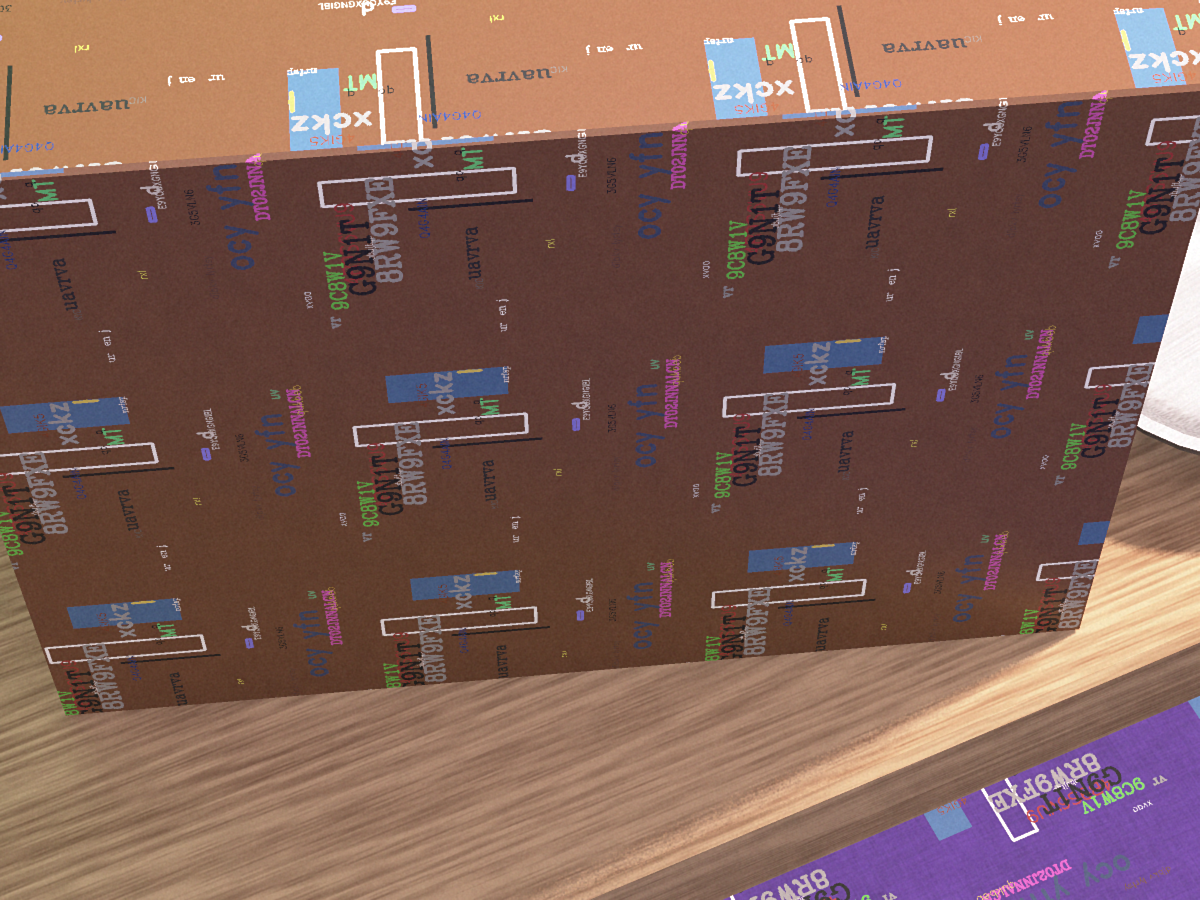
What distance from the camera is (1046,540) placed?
0.491 metres

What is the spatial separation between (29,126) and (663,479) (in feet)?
0.438

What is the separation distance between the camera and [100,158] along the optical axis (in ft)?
1.253

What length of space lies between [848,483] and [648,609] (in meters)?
0.052

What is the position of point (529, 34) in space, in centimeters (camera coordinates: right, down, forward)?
(-1.1, -6.3, 39.6)

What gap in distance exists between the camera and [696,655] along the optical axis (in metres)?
0.514

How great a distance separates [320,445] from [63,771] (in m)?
0.104

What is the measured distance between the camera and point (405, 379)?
430mm

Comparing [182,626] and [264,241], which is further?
[182,626]

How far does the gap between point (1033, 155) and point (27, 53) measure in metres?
0.154

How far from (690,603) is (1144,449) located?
112mm

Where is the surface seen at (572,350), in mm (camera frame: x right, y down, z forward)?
(-5, -16, 428)

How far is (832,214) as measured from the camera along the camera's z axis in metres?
0.405

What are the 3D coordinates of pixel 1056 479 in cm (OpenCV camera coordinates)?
(8.3, 0.5, 47.4)

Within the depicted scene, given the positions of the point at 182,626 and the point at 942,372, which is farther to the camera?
the point at 182,626

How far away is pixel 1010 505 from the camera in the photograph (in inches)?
18.88

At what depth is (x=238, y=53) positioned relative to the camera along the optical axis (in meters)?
0.394

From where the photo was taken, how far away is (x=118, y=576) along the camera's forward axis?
1.544 feet

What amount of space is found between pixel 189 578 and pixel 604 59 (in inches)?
5.43

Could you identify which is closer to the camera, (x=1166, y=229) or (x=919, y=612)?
(x=1166, y=229)

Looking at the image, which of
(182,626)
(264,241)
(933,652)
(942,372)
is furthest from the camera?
(933,652)

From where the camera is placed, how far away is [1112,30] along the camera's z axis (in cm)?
39.6

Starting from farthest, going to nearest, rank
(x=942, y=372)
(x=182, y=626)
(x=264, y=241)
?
(x=182, y=626)
(x=942, y=372)
(x=264, y=241)
